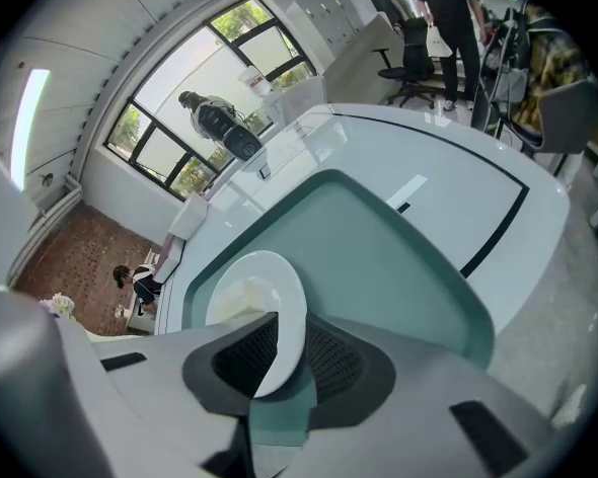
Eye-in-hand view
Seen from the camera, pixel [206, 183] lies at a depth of 268.0cm.
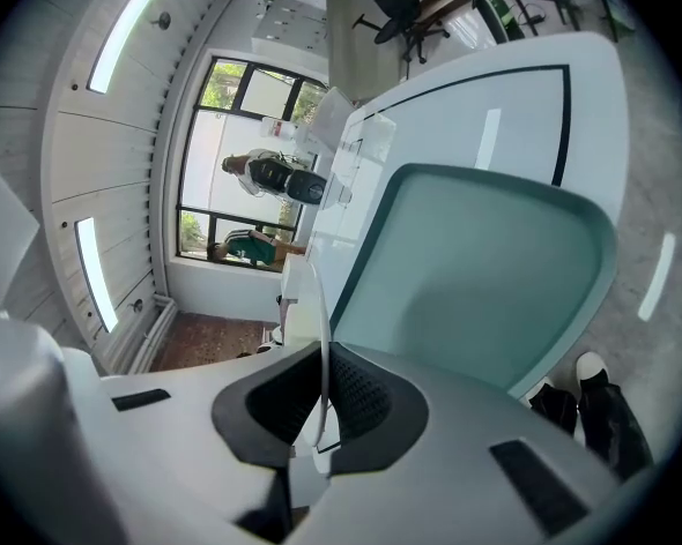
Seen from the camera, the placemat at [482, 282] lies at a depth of 12.3cm.
